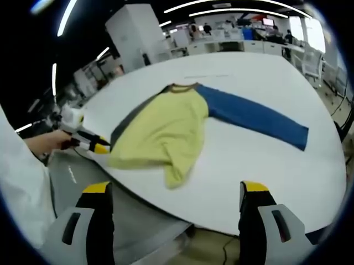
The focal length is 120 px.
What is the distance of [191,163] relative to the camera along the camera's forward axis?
0.235 m

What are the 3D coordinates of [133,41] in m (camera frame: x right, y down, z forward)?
(-1.057, -2.313, 2.186)

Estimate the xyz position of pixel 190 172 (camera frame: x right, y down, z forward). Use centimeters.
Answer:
(3.1, 8.3, 22.8)

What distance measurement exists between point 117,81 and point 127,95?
42.45 inches

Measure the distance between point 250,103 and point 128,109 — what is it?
51.9 centimetres

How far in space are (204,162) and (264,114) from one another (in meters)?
0.214

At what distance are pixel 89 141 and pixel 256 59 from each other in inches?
40.14

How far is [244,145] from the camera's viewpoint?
0.730ft

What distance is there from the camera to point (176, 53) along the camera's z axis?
2.524m

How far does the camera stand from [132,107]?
1.797 ft

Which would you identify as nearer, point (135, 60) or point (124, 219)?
point (124, 219)

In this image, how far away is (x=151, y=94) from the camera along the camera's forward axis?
1.874ft

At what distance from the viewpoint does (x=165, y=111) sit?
403 mm

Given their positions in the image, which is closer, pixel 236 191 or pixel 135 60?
pixel 236 191

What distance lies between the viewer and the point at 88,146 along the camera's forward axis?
0.281m

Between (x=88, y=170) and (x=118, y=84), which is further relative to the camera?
(x=118, y=84)

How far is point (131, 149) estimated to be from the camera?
0.317 meters
